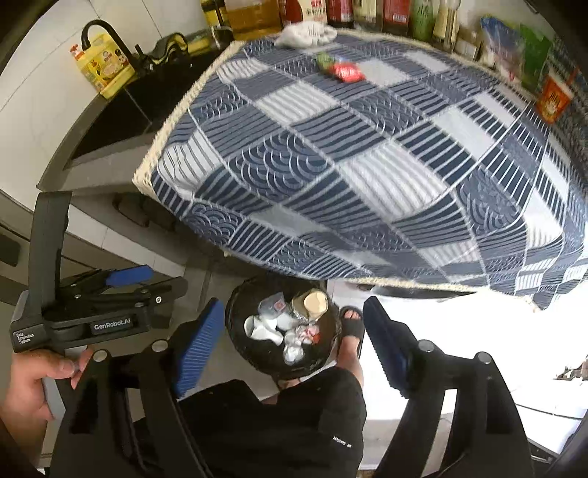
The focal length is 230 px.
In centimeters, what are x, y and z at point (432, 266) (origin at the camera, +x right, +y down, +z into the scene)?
(20.5, 3.2, 28.0)

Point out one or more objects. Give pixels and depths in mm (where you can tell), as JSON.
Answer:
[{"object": "bin", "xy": [239, 342], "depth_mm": 475}, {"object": "white rag", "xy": [308, 33]}, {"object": "red wrapper", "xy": [347, 72], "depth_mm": 220}, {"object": "cloth", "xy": [367, 165], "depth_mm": 181}]

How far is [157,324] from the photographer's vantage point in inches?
35.84

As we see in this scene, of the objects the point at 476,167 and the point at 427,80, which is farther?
the point at 427,80

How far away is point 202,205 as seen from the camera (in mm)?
252

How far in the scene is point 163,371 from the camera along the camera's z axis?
61 millimetres

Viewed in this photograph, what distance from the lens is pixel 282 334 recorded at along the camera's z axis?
54.9 cm

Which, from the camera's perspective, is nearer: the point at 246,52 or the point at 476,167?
the point at 476,167

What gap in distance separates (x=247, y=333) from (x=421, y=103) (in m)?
0.565

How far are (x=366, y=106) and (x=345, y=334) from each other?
84.5cm

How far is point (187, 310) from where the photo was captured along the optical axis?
3.373 ft

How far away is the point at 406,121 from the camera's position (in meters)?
0.197

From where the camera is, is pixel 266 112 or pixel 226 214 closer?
pixel 266 112

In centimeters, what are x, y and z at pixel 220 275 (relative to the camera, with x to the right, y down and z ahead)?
(-34.8, 15.6, 106.3)

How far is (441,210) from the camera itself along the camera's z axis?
0.552 feet

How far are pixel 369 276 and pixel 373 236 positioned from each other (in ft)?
0.693

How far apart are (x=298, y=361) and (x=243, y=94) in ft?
1.739

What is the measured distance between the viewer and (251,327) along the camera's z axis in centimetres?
51.8
